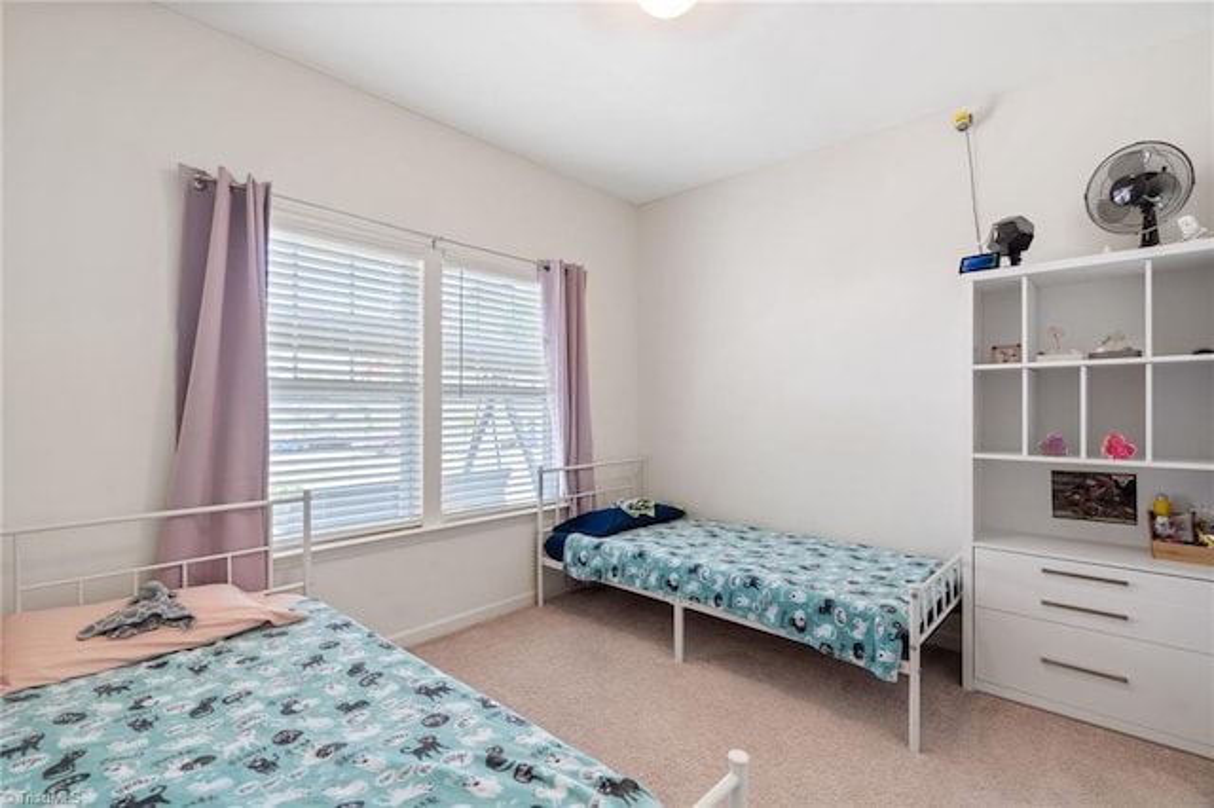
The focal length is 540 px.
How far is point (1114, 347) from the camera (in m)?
2.28
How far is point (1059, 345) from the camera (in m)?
2.35
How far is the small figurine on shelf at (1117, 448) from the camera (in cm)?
213.1
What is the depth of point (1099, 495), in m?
2.40
